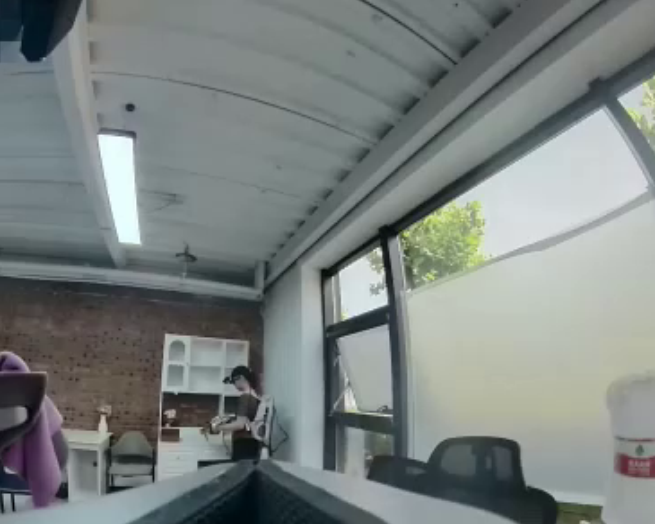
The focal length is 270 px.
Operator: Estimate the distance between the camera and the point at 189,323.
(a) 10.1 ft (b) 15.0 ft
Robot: (a) 10.1 ft
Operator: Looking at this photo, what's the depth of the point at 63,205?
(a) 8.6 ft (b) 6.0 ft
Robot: (b) 6.0 ft
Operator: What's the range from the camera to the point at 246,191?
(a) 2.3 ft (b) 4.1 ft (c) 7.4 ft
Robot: (c) 7.4 ft
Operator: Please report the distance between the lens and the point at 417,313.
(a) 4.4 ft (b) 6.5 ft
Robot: (b) 6.5 ft
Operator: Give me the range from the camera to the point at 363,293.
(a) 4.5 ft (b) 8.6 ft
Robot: (b) 8.6 ft
